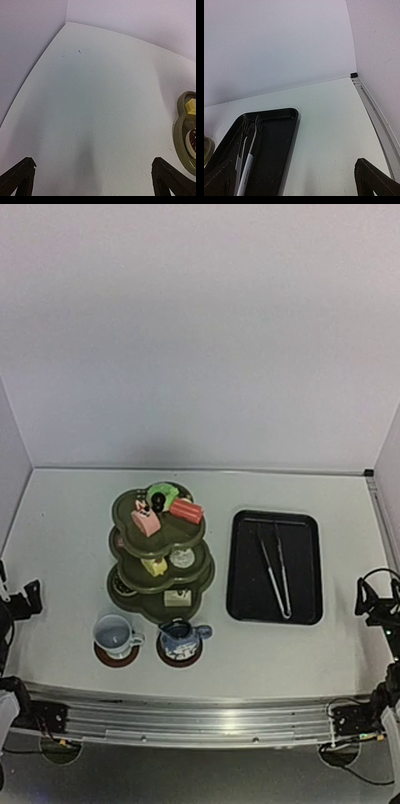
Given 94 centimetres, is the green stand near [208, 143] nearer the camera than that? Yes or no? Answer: Yes
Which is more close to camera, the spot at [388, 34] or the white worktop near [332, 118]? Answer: The spot at [388, 34] is closer.
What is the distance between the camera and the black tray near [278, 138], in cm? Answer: 38.0 centimetres.
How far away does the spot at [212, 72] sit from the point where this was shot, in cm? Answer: 62.7 centimetres.
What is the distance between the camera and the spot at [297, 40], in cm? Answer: I'd estimate 53.5 centimetres.
